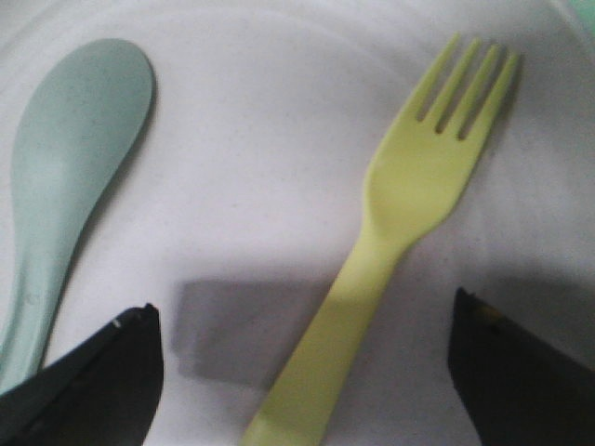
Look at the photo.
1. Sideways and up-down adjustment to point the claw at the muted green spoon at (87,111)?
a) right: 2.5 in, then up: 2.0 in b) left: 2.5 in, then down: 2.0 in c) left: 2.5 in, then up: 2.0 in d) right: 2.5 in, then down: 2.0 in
c
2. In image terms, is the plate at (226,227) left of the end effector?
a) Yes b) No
a
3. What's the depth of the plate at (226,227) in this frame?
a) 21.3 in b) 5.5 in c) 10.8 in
b
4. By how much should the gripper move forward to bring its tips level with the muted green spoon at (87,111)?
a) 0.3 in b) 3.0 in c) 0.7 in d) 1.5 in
d
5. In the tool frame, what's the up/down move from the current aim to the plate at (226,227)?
Up: 0.7 in.
